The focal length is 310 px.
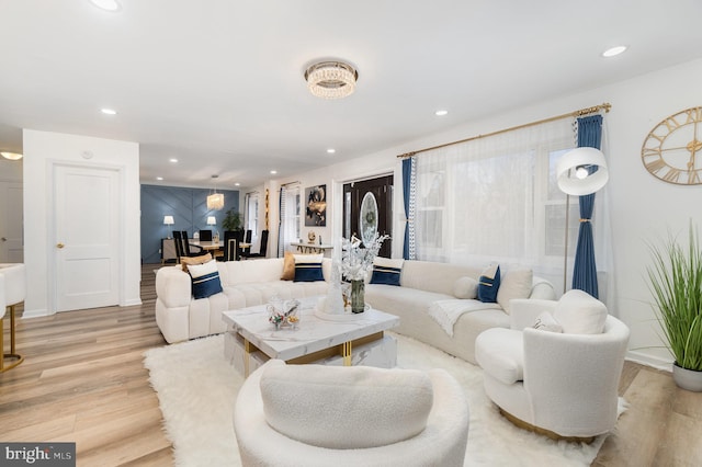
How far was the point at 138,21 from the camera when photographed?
2.01 meters

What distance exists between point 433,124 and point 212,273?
331 centimetres

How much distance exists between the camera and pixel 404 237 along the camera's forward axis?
499cm

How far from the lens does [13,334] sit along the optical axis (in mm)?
2902

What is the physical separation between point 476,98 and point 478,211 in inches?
52.6

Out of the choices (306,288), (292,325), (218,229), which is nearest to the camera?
(292,325)

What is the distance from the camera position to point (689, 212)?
2.62 metres

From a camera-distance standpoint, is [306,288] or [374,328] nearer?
[374,328]

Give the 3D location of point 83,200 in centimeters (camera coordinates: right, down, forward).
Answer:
(-396, -50, 466)

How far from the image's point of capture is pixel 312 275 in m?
4.53

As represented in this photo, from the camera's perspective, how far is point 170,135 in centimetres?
454

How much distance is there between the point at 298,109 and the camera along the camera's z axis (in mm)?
3539

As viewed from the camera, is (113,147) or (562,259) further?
(113,147)

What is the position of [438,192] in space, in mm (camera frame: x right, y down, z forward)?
(1231, -581, 4445)

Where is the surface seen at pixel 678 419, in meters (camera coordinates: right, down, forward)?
(2.12, 1.21, 2.04)

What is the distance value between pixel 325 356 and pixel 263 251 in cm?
653

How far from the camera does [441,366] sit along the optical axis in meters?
2.80

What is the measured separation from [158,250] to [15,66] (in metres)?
7.91

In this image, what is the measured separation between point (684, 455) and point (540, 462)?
83cm

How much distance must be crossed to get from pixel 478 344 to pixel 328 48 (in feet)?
7.93

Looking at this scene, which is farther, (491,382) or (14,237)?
(14,237)

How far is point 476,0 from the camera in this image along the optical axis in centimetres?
183

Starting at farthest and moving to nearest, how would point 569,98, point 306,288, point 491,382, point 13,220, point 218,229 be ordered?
point 218,229 > point 13,220 > point 306,288 > point 569,98 > point 491,382
